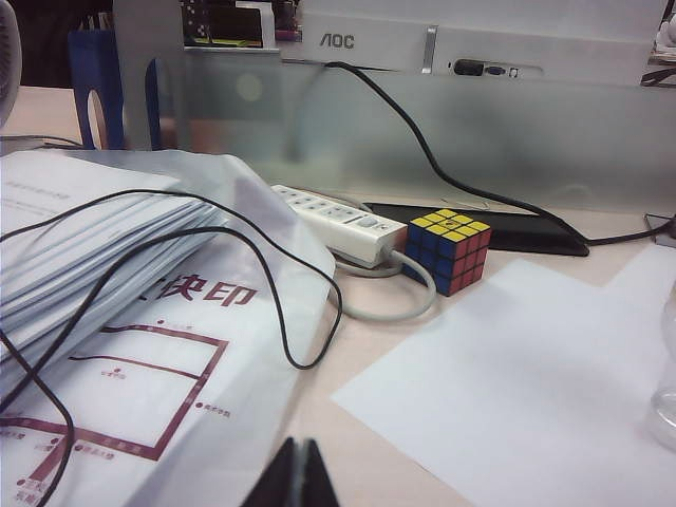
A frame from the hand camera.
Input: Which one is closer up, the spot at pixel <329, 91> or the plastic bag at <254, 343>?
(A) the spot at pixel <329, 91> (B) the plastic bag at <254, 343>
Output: (B) the plastic bag at <254, 343>
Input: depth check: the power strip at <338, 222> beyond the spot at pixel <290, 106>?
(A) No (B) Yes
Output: (A) No
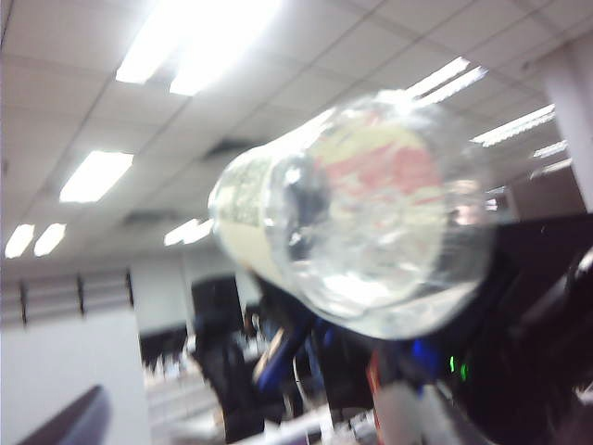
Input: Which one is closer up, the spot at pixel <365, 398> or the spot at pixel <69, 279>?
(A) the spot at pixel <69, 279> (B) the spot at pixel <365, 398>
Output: (B) the spot at pixel <365, 398>
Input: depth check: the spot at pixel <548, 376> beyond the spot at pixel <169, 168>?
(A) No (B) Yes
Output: (A) No
